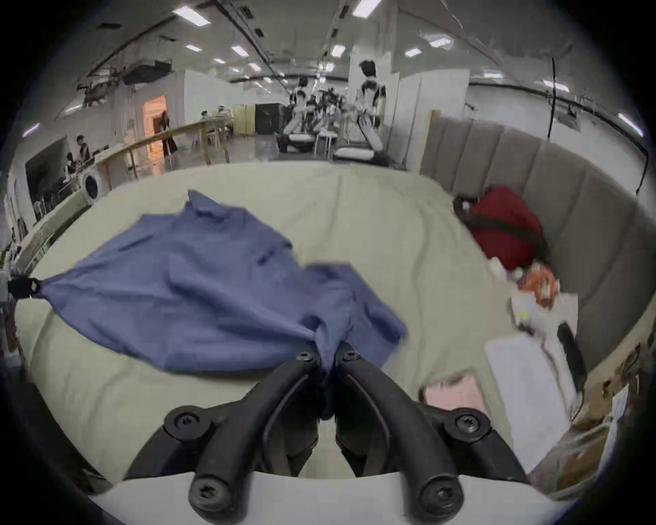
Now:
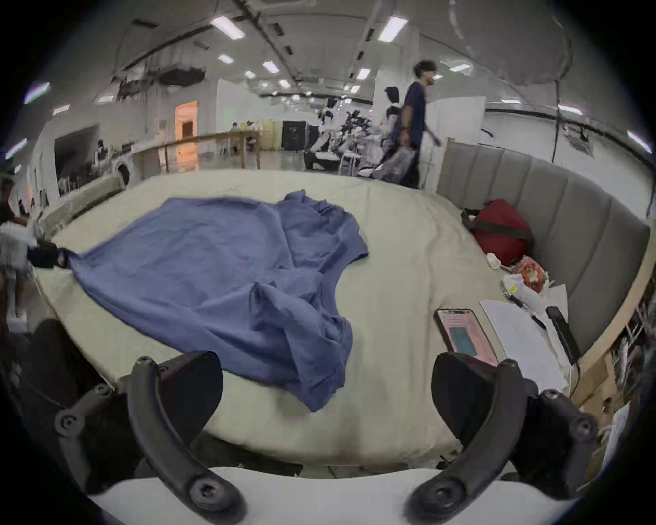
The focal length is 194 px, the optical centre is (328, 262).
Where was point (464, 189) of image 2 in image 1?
[455, 167]
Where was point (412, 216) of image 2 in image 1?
[394, 212]
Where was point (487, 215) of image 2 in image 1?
[488, 210]
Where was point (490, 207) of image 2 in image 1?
[491, 197]
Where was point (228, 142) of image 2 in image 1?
[199, 134]
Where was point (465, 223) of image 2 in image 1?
[459, 214]
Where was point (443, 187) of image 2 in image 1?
[429, 165]
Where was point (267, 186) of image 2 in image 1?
[219, 188]
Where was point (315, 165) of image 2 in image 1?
[289, 148]
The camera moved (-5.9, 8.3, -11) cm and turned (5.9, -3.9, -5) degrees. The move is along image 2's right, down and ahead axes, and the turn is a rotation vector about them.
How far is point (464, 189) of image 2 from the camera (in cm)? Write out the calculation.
Same point in image 1: (455, 167)
Lens distortion: too large to triangulate
Depth ≈ 72.0 cm
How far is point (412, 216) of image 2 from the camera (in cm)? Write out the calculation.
Same point in image 1: (394, 212)
Lens distortion: too large to triangulate
Depth ≈ 57.0 cm
